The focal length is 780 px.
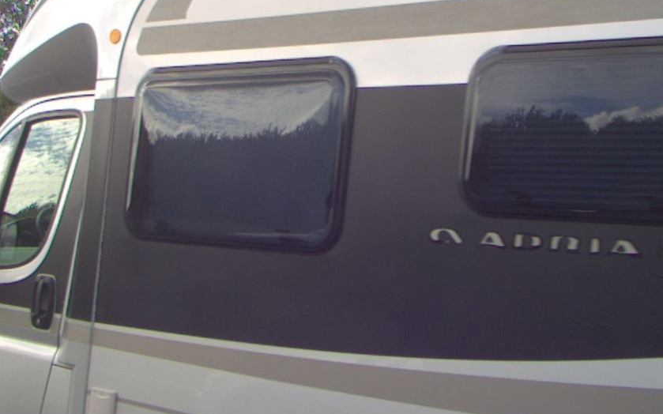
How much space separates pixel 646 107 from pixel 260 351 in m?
1.36

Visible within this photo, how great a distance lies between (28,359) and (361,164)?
176cm

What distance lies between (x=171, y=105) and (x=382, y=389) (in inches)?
57.1

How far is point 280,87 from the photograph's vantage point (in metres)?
2.66

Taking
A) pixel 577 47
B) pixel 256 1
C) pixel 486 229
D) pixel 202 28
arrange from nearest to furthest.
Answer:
pixel 577 47, pixel 486 229, pixel 256 1, pixel 202 28

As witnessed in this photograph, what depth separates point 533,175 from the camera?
2.25 m

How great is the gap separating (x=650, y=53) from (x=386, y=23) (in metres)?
0.79

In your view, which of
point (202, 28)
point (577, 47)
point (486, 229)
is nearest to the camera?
point (577, 47)

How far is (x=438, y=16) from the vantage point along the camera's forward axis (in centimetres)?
239

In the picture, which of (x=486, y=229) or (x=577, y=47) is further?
(x=486, y=229)

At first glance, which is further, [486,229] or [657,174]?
[486,229]

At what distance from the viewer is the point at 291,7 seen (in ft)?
8.68

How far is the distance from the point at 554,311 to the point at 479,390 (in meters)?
0.31

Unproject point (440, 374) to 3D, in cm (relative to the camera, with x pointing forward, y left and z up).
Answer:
(231, -33, -48)

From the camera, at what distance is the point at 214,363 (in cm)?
277

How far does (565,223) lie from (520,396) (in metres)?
0.46

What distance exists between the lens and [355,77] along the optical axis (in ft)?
8.17

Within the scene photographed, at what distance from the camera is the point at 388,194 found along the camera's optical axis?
2547 millimetres

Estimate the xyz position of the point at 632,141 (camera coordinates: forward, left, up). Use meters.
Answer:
(2.04, -0.77, 0.16)

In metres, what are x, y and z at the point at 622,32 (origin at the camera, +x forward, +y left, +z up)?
(2.10, -0.76, 0.43)

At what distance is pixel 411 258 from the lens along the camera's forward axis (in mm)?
2381

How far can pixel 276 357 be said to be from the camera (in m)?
2.46

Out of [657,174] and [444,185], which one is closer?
[657,174]
